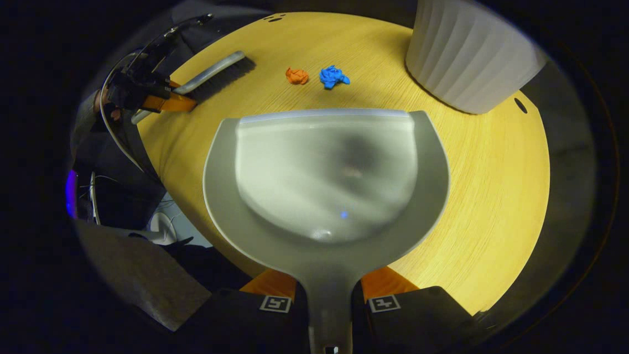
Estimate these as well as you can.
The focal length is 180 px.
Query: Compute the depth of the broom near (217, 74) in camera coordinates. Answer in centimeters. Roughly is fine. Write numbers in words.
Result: Twenty-four centimetres.
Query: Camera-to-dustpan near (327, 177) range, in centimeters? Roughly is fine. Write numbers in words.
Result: Seventeen centimetres.
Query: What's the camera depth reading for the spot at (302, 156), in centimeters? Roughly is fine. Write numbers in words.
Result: Seventeen centimetres.
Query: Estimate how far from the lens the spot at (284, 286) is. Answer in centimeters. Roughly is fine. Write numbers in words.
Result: Nine centimetres.
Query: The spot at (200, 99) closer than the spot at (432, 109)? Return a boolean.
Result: False
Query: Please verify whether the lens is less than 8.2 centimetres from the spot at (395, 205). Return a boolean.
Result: False
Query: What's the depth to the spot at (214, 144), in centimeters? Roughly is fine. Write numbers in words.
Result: Fifteen centimetres.
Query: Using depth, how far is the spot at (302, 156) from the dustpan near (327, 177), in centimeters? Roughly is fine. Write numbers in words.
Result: Three centimetres.
